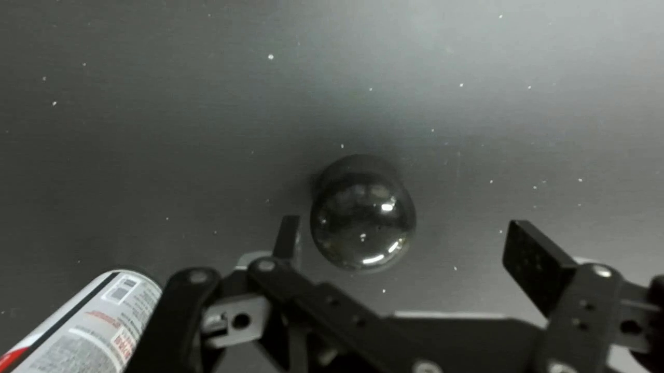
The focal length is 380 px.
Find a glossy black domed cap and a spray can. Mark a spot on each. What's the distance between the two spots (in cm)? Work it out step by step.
Glossy black domed cap: pixel (363, 210), depth ≈ 17.5 cm
Spray can: pixel (84, 340), depth ≈ 18.1 cm
Offset in the image plane ≈ 14.6 cm
Depth offset = 18.1 - 17.5 = 0.6 cm
Distance = √(offset in the image plane² + depth offset²) = √(14.6² + 0.6²) = 14.6 cm
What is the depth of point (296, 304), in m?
0.091
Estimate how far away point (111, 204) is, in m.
0.226
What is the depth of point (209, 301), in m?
0.098
